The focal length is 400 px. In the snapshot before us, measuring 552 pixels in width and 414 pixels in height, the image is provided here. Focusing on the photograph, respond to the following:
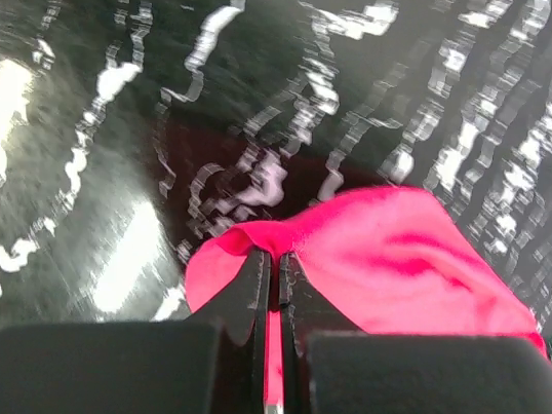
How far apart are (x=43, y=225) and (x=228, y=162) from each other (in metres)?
0.124

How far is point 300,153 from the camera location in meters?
0.307

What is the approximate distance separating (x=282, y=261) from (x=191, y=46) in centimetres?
18.2

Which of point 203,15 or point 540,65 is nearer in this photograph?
point 203,15

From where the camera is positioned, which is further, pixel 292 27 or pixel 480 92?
pixel 480 92

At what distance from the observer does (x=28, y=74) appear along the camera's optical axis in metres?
0.220

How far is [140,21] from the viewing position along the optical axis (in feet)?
0.771

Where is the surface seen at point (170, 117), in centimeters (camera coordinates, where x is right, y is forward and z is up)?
(-6.8, 25.9, 5.8)

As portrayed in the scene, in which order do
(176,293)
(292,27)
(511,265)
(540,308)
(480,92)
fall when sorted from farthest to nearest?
1. (540,308)
2. (511,265)
3. (480,92)
4. (176,293)
5. (292,27)

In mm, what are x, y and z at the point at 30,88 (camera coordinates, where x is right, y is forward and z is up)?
(-137, 223, 66)

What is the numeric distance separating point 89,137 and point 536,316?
23.07 inches

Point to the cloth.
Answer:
(393,263)

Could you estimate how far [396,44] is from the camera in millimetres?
313

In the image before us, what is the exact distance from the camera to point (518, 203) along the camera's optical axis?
442mm

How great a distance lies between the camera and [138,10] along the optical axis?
233mm

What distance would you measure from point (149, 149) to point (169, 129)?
1.8 cm

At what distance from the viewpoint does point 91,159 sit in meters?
0.248

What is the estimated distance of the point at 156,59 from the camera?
0.803ft
